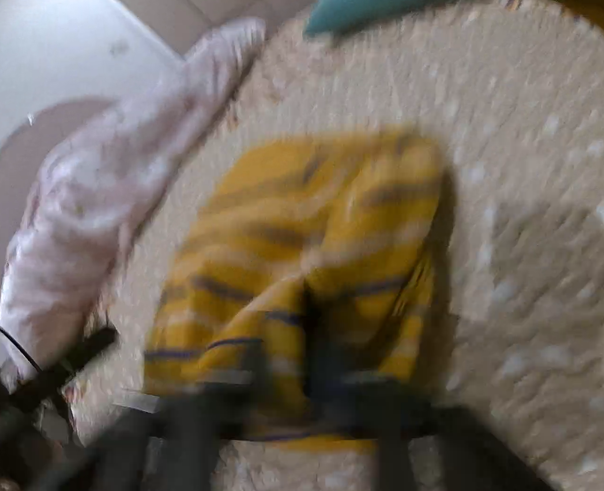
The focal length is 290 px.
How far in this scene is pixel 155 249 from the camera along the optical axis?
1.576 ft

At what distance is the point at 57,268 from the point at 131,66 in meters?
1.815

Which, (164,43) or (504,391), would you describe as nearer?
(504,391)

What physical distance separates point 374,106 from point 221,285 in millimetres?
266

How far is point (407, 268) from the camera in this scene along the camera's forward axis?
0.153 metres

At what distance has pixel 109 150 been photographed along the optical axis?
0.563 m

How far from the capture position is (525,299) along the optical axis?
0.123 metres

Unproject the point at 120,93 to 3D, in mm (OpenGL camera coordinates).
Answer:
(-1204, 1019, -1459)

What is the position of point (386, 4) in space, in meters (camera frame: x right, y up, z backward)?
(0.182, 0.497, -0.428)

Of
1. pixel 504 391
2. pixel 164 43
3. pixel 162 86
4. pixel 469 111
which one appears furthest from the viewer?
pixel 164 43

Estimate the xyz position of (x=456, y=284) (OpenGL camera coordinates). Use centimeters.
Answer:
(9.3, -2.3, -15.5)

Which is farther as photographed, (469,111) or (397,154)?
(469,111)

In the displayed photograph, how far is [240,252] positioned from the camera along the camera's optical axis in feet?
0.646

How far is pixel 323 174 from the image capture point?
21.1cm

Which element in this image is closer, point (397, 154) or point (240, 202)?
point (397, 154)

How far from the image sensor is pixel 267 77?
0.727 metres

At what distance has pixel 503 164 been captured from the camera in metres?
0.171

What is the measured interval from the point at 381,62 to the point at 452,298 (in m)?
0.375

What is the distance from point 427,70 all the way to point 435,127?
12.3 centimetres

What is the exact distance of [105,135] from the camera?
56.6 centimetres

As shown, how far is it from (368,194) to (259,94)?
2.027ft

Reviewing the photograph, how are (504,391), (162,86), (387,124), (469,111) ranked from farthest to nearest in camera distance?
1. (162,86)
2. (387,124)
3. (469,111)
4. (504,391)

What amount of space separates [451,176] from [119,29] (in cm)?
253.3
